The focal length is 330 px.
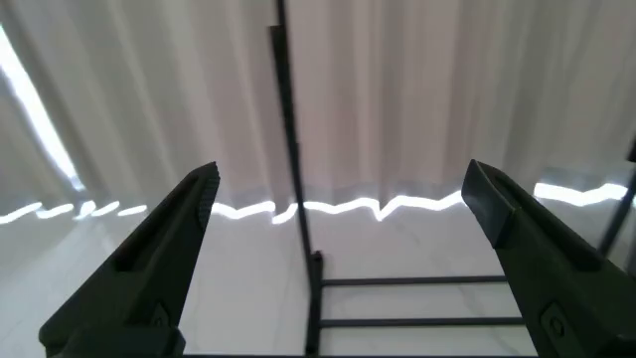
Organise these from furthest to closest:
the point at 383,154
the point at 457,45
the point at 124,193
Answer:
the point at 124,193, the point at 383,154, the point at 457,45

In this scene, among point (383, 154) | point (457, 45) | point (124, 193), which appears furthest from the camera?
point (124, 193)

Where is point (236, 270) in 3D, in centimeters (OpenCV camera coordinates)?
(-26.2, 29.2, 105.4)

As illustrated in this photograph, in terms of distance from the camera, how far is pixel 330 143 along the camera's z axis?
1.194 meters

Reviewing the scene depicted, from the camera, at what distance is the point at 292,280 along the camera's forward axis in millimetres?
1001

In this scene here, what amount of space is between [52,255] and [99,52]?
0.765m

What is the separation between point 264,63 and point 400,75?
453 mm

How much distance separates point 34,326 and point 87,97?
0.762 meters

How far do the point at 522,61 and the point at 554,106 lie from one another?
20.4 centimetres

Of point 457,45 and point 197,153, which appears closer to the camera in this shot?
point 457,45

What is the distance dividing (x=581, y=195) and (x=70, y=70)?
6.349ft

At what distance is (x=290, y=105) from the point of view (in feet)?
1.799

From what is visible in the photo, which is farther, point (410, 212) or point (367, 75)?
point (410, 212)

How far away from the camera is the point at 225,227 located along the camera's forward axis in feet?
4.101

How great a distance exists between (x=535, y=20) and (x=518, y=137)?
382 mm

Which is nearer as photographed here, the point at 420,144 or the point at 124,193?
the point at 420,144

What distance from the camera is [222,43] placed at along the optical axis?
103.2 cm

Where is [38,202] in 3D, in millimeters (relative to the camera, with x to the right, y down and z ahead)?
(-1256, 92, 1435)

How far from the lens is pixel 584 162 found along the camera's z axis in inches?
46.58

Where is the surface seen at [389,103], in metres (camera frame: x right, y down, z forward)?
(0.251, -0.269, 1.113)

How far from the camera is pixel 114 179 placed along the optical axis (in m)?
1.335

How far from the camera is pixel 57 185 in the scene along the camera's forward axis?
137.5 cm

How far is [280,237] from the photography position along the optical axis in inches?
46.43
